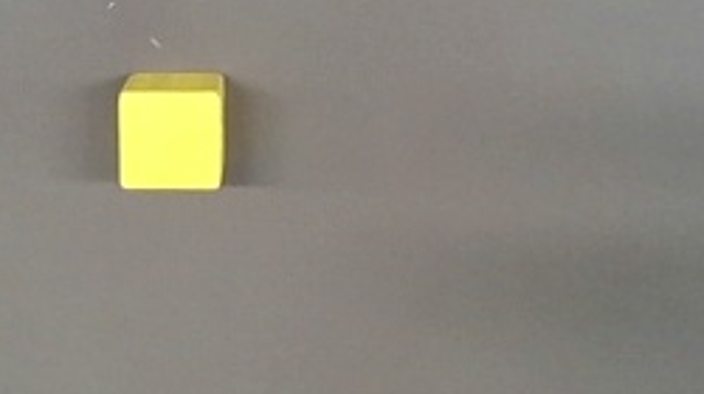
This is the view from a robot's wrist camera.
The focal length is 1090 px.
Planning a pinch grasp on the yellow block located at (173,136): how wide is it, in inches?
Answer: 2.1
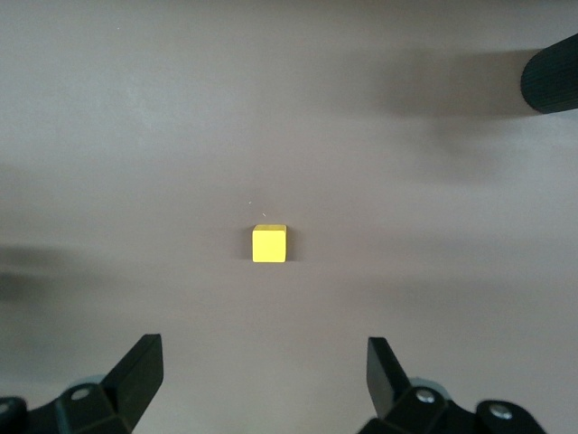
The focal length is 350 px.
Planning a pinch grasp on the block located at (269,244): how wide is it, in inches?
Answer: 2.1
